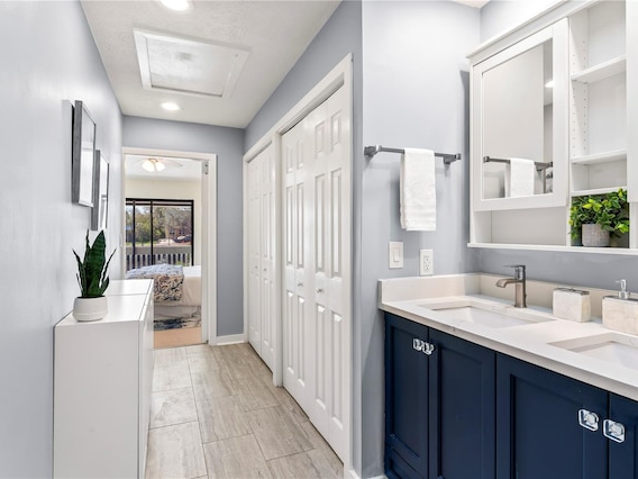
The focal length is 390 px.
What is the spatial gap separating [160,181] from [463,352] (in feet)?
28.2

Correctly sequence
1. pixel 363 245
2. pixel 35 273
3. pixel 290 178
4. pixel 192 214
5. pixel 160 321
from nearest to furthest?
pixel 35 273, pixel 363 245, pixel 290 178, pixel 160 321, pixel 192 214

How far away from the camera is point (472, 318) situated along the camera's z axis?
1804 mm

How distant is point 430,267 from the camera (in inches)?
76.9

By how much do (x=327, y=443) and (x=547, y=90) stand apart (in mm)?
2134

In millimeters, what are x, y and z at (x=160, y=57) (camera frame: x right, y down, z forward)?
(-1085, -1240, 2703)

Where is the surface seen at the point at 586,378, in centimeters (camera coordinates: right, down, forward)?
(67, 35, 96)

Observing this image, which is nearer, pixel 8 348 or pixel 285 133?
pixel 8 348

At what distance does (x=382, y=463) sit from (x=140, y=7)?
2.66m

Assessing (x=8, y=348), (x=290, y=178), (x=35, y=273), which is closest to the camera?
(x=8, y=348)

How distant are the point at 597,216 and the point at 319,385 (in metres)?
1.73

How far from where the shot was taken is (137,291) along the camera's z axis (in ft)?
8.19

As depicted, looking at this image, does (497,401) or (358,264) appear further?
(358,264)

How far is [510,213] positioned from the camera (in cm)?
195

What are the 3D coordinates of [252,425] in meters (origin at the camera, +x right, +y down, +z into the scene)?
(-0.43, 1.19, 2.51)

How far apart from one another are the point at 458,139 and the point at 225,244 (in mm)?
3043

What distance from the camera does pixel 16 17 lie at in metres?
1.17

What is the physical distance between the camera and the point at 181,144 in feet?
13.8

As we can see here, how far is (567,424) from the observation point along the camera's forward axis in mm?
1023

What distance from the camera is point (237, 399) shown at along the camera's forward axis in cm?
290

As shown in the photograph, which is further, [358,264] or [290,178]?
[290,178]

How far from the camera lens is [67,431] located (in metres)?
1.56

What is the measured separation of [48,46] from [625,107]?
2.14 m
